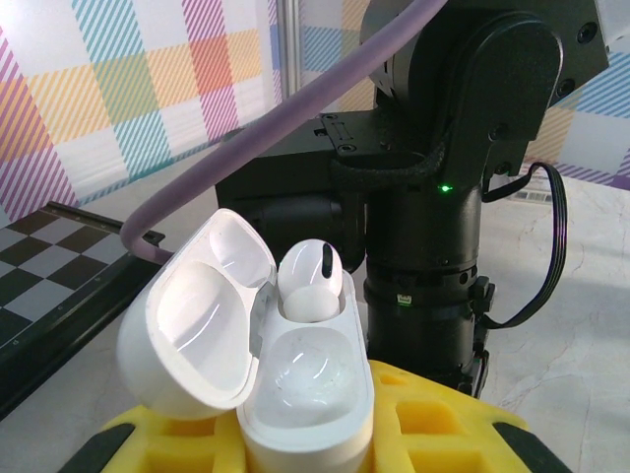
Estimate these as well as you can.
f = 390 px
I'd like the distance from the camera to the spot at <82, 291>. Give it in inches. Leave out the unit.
13.5
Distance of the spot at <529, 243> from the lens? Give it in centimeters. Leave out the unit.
45.4
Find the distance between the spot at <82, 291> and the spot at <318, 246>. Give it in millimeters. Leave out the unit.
328
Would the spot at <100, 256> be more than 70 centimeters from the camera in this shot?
No
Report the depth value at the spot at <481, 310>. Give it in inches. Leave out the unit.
7.6
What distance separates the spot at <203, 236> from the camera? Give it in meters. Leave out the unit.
0.079
